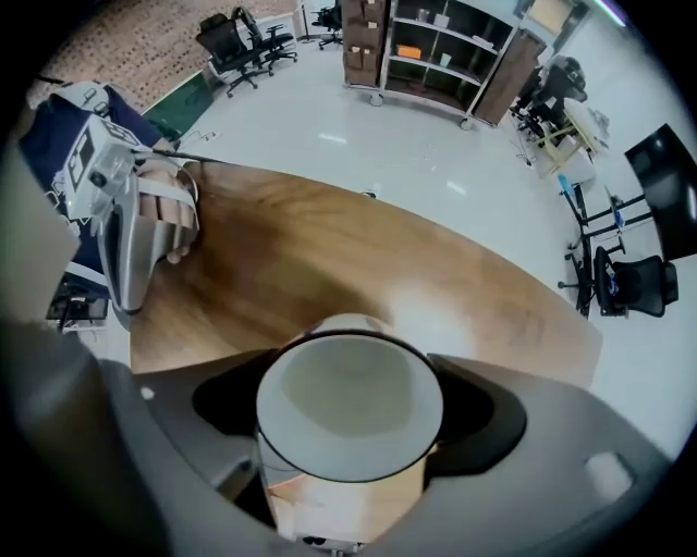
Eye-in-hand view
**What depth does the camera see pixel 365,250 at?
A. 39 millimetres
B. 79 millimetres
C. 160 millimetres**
C.

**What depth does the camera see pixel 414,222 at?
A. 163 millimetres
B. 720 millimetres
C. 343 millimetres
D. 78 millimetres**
A.

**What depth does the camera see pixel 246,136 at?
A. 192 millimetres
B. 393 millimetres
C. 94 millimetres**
A.

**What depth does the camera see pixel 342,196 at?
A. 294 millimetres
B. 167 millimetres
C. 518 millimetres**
B.

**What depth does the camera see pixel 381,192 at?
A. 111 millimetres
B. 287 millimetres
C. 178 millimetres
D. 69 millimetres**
C.

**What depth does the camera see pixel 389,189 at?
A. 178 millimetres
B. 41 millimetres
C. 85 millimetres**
A.

